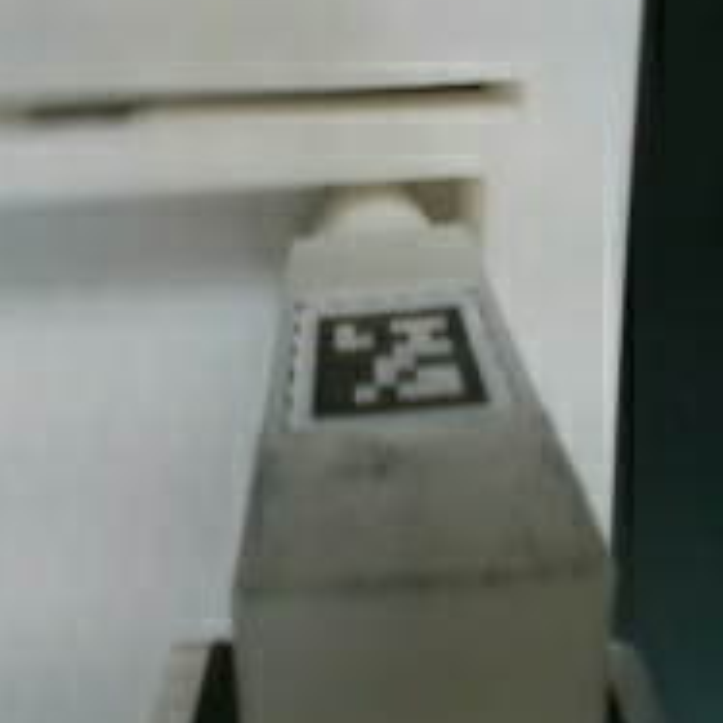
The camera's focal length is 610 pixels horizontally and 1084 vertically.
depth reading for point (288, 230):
13.9 centimeters
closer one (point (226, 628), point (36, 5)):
Point (36, 5)
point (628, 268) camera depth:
14.6 centimeters
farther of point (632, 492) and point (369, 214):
Point (632, 492)
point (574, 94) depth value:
11.1 centimeters
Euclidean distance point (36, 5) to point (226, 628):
9.1 centimeters
